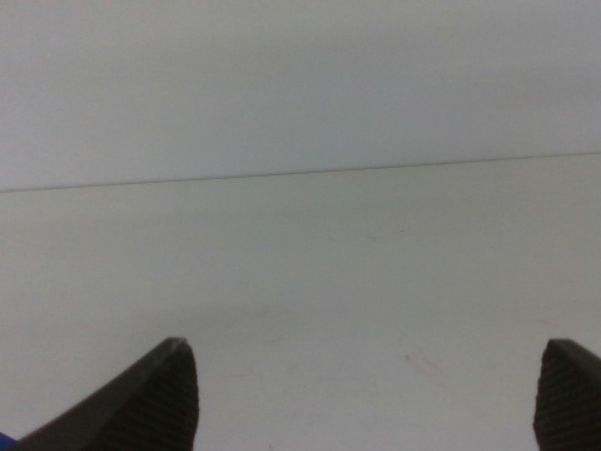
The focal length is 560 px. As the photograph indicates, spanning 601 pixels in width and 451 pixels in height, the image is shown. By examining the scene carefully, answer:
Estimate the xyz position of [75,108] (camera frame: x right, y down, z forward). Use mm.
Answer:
(-231, -121, 599)

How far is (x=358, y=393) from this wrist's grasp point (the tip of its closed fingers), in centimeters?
36.4

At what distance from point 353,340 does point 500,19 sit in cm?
30.5

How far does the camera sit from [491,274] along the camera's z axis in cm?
50.7

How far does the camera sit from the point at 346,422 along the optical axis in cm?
45.2

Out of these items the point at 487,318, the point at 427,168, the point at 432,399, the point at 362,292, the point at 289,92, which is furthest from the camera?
the point at 427,168

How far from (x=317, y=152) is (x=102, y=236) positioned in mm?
249

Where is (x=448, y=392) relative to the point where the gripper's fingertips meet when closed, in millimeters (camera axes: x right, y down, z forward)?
(106, 102, 333)

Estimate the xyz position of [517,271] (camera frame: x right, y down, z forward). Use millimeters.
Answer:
(197, 41, 503)

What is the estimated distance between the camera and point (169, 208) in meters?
0.629

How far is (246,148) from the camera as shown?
62.2 centimetres

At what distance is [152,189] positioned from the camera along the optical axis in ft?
2.140

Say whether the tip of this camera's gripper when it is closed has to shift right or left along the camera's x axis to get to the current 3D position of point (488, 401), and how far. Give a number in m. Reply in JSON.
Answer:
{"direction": "right", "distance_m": 0.135}

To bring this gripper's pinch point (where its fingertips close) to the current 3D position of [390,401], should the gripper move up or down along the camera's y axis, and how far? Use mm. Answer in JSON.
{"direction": "down", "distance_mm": 110}

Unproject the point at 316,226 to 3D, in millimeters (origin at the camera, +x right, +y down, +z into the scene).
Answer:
(16, 1, 578)

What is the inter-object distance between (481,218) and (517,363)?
151 mm

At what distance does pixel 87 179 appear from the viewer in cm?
68.1

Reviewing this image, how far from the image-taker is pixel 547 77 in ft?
1.712

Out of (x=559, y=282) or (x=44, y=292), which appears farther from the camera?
(x=44, y=292)

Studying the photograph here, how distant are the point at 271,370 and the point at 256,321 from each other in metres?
0.051

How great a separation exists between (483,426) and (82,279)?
1.338ft

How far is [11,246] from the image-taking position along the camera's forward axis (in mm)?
635

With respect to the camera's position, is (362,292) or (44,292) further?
(44,292)

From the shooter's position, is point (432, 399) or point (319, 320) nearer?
point (432, 399)

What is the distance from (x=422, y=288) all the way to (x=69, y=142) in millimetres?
414

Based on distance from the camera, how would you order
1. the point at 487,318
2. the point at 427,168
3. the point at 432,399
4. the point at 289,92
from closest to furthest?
the point at 432,399
the point at 487,318
the point at 289,92
the point at 427,168

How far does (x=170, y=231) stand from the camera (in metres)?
0.609
